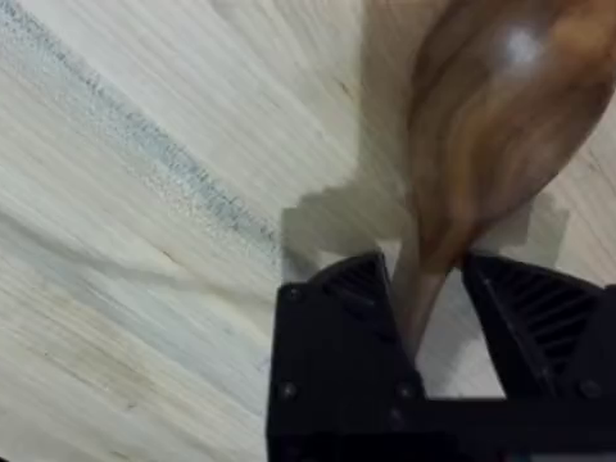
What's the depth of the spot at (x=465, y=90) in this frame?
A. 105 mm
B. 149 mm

B

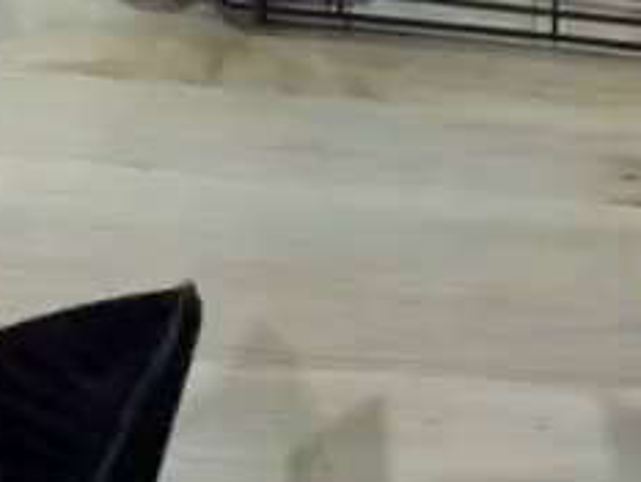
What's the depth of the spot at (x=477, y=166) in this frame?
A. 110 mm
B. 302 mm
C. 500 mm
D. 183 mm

C

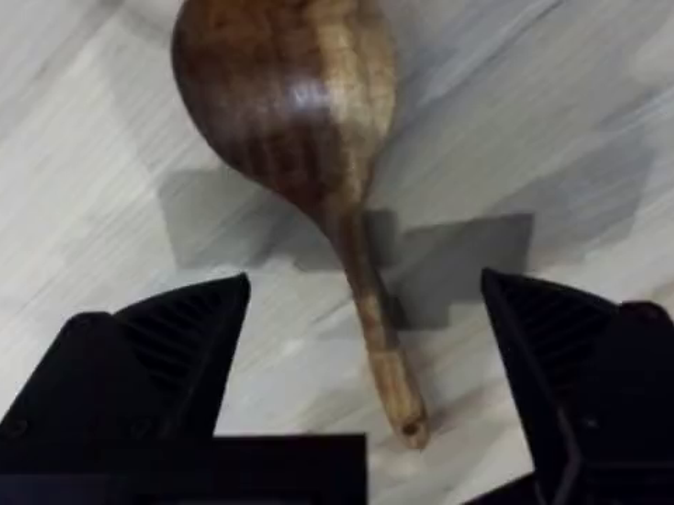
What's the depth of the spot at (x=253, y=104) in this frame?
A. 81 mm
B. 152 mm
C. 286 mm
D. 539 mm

B

